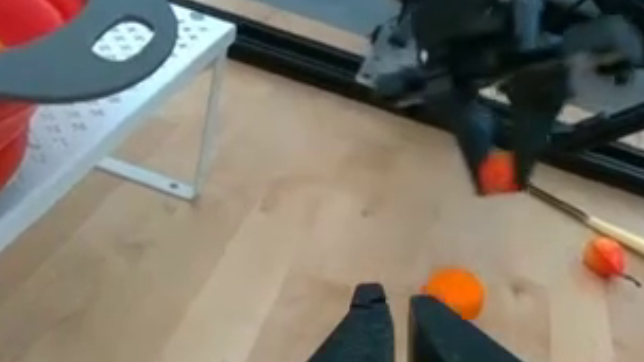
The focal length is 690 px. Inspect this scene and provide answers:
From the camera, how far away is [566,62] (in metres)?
0.43

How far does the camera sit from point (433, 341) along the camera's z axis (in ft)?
0.28

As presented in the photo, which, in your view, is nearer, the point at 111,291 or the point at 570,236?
the point at 111,291

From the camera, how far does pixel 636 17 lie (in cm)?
96.4

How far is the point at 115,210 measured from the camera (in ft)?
1.57

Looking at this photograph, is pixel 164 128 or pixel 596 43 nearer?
pixel 596 43

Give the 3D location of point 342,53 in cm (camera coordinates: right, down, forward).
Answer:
(2.2, -13.7, 74.8)

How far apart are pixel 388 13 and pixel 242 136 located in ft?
9.93

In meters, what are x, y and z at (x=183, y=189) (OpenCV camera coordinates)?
(-0.104, 0.007, 0.515)

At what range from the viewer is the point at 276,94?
0.68m

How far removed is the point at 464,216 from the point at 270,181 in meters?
0.17

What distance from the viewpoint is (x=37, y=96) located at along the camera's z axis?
0.562ft

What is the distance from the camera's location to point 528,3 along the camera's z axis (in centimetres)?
43.9

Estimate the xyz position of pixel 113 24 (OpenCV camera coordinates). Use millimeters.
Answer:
(-65, -49, 216)

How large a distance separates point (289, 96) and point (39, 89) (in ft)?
1.68

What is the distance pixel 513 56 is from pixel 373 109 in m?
0.26

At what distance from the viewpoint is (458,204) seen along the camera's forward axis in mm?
588

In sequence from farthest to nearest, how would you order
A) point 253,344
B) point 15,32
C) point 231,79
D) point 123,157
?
point 231,79 > point 123,157 > point 253,344 > point 15,32

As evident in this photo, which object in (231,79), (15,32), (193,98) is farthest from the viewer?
(231,79)

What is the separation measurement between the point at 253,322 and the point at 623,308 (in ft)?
0.96

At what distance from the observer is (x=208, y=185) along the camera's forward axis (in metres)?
0.53

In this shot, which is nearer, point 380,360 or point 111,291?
point 380,360

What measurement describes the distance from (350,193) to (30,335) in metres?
0.27
